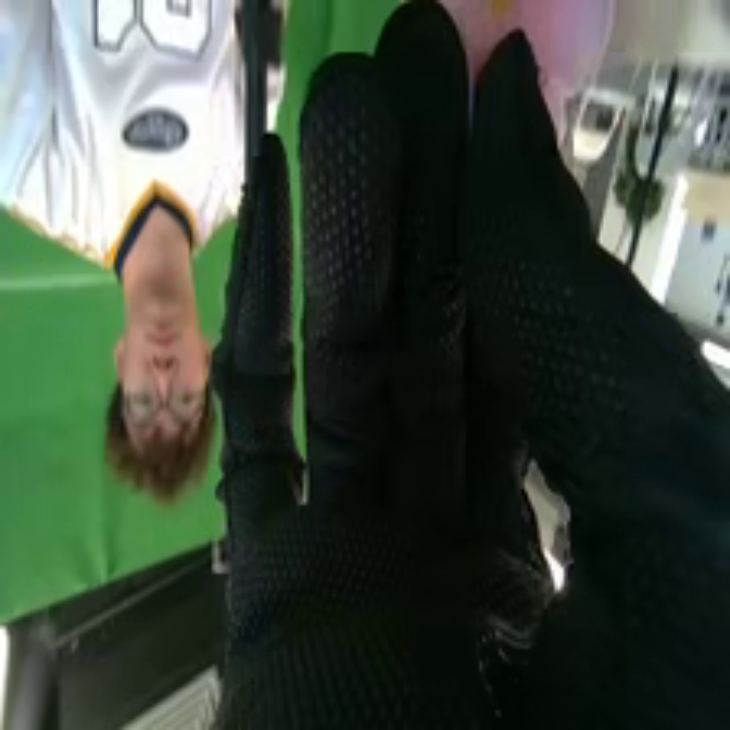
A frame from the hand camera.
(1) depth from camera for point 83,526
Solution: 1.359 m
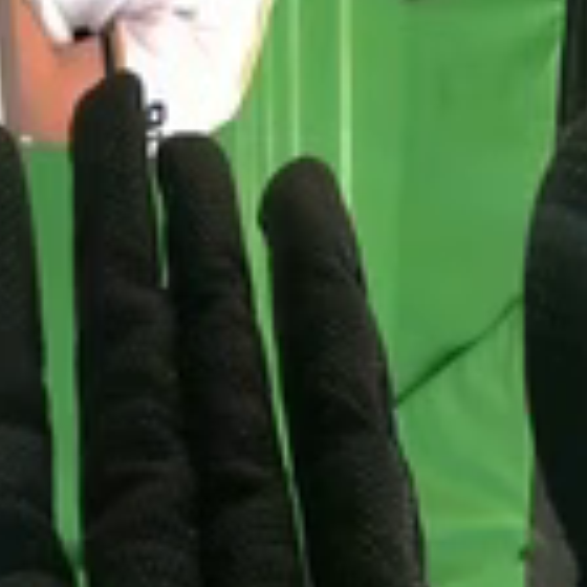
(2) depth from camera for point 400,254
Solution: 1.755 m
